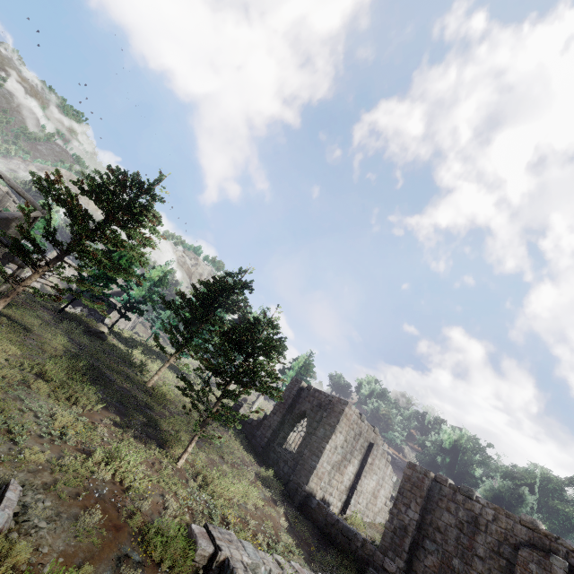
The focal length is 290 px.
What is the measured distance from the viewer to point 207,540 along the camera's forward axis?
27.0 feet

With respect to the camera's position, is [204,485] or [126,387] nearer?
[204,485]

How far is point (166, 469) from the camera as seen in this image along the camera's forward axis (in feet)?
35.7

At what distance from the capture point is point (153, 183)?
52.7 ft

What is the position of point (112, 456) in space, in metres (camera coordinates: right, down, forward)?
(-5.60, 5.46, 9.22)

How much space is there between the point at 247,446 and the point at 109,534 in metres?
15.5

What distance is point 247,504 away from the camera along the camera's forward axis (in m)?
12.7

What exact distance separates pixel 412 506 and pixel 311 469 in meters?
6.03

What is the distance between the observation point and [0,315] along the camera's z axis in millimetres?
15336

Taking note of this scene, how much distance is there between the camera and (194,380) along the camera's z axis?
3178 centimetres

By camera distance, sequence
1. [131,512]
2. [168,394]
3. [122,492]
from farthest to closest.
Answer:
[168,394] → [122,492] → [131,512]

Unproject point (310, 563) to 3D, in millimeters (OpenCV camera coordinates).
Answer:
(1006, 11712, 12148)

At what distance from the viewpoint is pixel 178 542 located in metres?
7.44

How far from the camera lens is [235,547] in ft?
28.4

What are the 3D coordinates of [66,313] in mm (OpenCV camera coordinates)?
(-20750, 2493, 27047)

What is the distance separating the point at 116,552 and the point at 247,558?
4022mm

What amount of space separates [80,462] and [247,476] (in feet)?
33.1

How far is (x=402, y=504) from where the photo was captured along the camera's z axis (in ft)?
47.3

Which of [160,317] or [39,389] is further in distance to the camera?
[160,317]

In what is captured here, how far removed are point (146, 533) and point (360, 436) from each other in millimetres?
17089

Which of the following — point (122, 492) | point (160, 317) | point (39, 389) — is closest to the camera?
point (122, 492)

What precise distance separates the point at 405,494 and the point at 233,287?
58.1ft

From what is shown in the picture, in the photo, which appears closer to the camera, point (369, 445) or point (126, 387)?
point (126, 387)
